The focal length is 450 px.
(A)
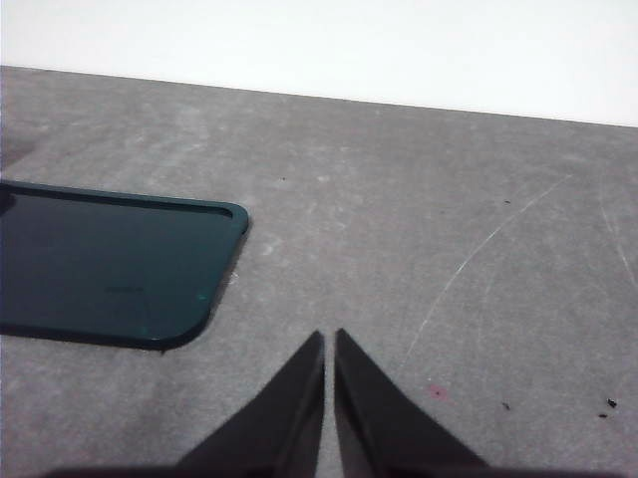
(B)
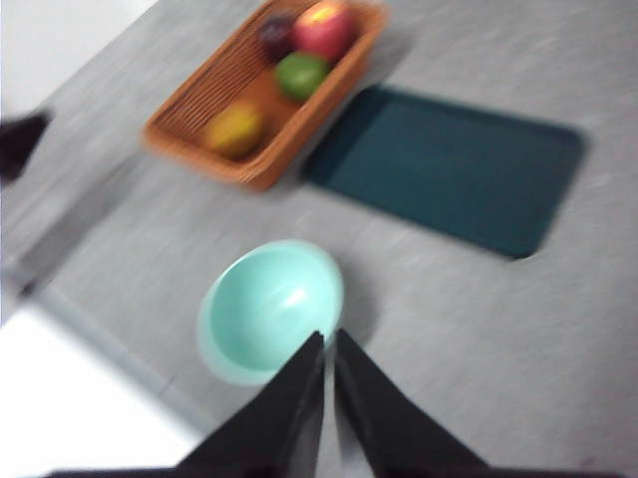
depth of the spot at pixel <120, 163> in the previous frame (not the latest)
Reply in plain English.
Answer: Its depth is about 458 millimetres.
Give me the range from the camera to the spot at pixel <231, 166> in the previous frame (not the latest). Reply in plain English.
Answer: Maybe 473 millimetres.
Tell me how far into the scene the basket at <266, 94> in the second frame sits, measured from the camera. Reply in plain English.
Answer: It's 602 millimetres away.
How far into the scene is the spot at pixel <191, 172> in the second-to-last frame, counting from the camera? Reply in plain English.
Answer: About 455 millimetres from the camera.
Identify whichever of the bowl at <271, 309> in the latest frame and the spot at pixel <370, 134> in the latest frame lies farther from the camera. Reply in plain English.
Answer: It's the spot at pixel <370, 134> in the latest frame.
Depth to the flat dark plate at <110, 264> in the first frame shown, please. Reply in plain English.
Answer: The depth is 319 millimetres.
